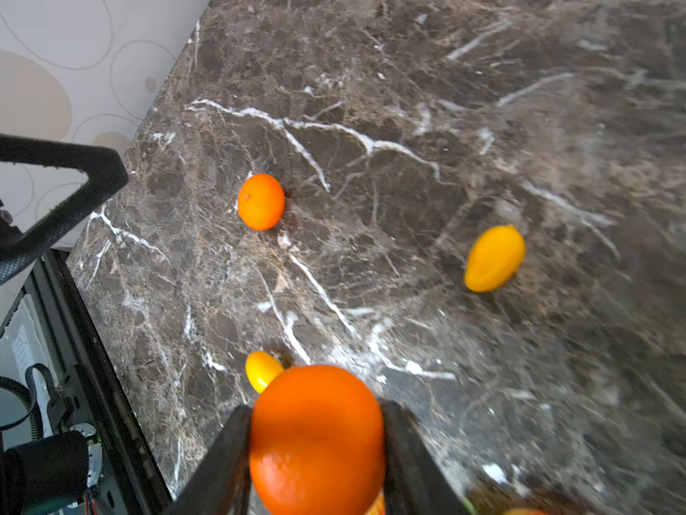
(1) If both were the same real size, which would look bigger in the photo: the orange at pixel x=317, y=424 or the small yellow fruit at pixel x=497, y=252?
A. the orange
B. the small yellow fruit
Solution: A. the orange
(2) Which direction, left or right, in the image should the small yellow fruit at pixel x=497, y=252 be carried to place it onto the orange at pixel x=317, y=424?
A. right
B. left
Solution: B. left
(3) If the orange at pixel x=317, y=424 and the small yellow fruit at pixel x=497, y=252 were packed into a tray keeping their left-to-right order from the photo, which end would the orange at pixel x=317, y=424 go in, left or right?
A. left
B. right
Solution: A. left
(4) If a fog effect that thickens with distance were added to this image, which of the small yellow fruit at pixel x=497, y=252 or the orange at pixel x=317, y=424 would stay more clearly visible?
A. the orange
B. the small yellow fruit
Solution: A. the orange
